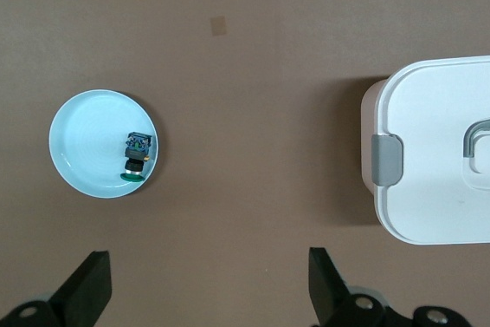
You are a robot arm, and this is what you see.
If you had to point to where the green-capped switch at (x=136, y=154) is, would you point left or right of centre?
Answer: Left
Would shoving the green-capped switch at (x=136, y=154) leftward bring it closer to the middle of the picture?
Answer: No
